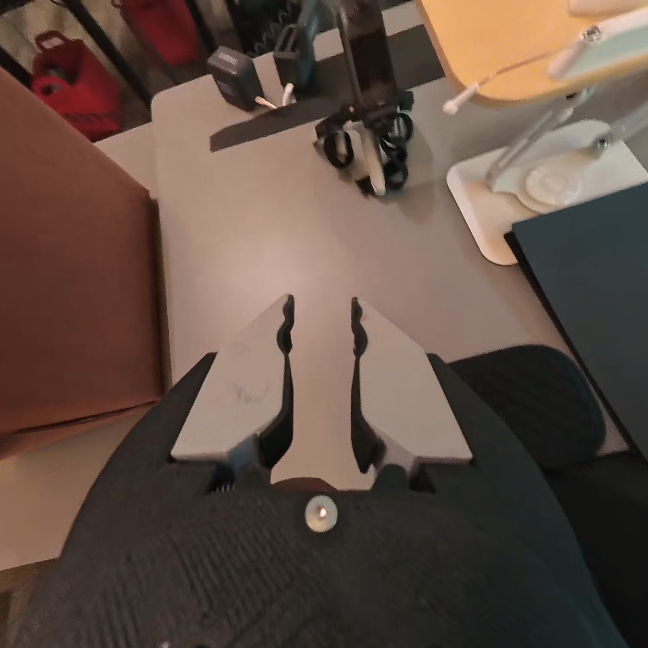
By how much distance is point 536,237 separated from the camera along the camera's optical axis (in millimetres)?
335

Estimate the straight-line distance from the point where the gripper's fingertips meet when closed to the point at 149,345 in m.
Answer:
0.357

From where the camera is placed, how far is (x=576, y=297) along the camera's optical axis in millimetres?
315

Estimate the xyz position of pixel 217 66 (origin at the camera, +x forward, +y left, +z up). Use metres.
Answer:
(0.439, 0.172, 0.415)

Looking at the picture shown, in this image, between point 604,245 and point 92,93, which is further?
point 92,93

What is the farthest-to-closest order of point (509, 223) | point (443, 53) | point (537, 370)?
point (509, 223) → point (537, 370) → point (443, 53)

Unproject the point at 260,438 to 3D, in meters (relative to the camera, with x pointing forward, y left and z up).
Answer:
(0.067, 0.016, -0.028)

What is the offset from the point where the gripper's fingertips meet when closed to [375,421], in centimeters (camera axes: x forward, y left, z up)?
(-8.1, -1.4, -4.0)

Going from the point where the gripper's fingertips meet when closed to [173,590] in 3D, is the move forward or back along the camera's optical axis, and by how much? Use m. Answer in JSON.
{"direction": "back", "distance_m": 0.111}

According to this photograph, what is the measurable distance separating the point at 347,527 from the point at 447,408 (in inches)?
1.63

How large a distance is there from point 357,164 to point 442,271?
21.5cm

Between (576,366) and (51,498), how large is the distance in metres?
0.719

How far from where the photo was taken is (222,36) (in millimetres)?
1753

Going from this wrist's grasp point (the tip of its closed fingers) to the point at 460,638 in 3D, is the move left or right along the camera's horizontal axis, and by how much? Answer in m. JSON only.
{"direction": "right", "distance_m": 0.019}

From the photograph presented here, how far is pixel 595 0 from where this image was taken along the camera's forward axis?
0.206m

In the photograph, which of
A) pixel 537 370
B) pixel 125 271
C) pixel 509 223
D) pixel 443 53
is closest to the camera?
pixel 443 53

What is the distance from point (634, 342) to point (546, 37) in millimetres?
305

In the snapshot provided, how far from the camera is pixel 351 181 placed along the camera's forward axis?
1.367 ft

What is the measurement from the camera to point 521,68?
0.209 metres

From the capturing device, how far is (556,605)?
41 mm

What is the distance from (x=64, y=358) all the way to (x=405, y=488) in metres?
0.365

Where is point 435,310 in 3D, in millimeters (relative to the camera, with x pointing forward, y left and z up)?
(351, -144, 18)

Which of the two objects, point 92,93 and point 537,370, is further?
point 92,93

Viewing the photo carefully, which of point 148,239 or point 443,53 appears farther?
point 148,239

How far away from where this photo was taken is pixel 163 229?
449 millimetres

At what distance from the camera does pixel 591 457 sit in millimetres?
289

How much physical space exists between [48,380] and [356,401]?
1.112 ft
